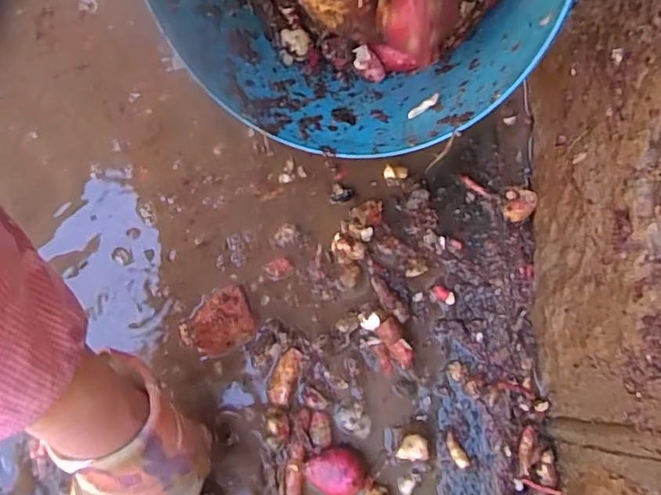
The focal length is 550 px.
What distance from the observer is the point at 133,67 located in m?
0.487

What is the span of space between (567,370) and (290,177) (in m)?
0.262

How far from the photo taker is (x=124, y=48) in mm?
491

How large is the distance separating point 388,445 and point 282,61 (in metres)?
0.303

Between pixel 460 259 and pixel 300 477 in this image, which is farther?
pixel 460 259

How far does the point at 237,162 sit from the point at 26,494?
30.7 cm

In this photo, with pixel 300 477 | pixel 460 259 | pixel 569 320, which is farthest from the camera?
pixel 460 259

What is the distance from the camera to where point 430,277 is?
44.0 centimetres

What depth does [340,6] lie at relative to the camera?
1.238ft

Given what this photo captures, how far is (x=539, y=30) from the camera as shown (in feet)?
1.003

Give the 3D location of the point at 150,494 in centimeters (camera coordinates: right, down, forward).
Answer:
(-10.9, 15.0, 33.1)

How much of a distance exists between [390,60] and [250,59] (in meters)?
0.109

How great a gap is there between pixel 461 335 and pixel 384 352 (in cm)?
6.2

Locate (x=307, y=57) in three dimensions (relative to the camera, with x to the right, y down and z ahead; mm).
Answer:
(-18, -146, 421)

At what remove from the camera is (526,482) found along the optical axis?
0.416 metres

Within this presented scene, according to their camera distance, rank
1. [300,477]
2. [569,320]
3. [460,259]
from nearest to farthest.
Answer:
[569,320] < [300,477] < [460,259]

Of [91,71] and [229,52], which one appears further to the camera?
[91,71]

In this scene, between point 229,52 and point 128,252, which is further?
point 128,252

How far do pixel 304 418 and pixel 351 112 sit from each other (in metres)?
0.230

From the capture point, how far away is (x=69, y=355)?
265mm

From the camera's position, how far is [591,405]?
34.6 cm

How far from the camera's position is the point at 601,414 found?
1.107 feet

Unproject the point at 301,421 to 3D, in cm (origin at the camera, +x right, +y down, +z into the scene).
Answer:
(-2.1, 13.1, 41.0)
